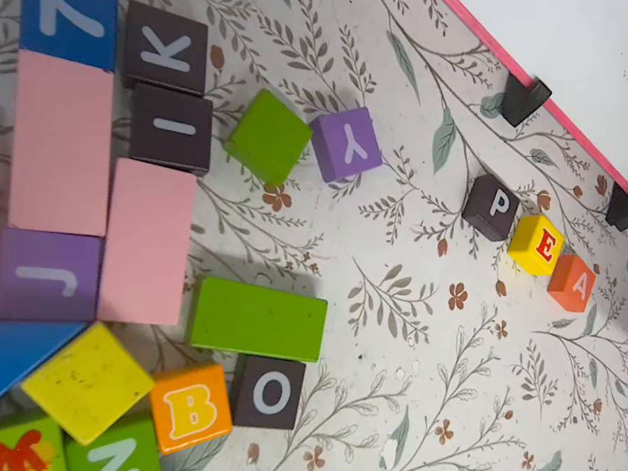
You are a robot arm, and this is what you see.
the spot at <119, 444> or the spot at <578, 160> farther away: the spot at <578, 160>
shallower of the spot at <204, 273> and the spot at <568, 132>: the spot at <204, 273>
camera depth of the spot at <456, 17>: 0.304 m
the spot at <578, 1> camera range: 0.260 m
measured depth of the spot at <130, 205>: 0.206 m
